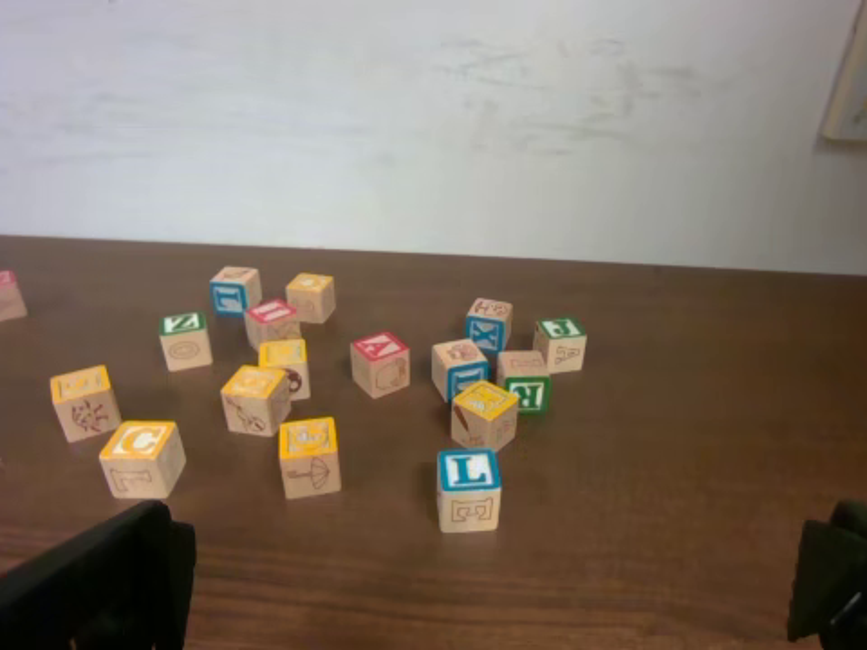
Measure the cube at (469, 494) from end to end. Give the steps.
Real size ≈ 4.2 cm
Opposite edges: (469, 450), (469, 531)
Size in the image = 531 − 450 = 81 px
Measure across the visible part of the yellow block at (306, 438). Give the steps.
Real size ≈ 3.1 cm
Opposite edges: (278, 442), (335, 434)
Size in the image = √((335 − 278)² + (442 − 434)²) = 58 px
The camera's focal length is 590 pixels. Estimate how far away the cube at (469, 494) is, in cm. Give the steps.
Distance from the camera = focal length × real size ÷ size in the image = 590 × 4.2 ÷ 81 = 30.6 cm
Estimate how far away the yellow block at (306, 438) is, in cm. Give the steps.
Distance from the camera = focal length × real size ÷ size in the image = 590 × 3.1 ÷ 58 = 31.5 cm
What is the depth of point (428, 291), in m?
0.564
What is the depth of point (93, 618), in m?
0.070
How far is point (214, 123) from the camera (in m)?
0.576
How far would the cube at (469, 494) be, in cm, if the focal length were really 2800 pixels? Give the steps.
Distance from the camera = focal length × real size ÷ size in the image = 2800 × 4.2 ÷ 81 = 145.2 cm
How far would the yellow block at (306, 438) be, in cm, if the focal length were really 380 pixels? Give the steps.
Distance from the camera = focal length × real size ÷ size in the image = 380 × 3.1 ÷ 58 = 20.3 cm
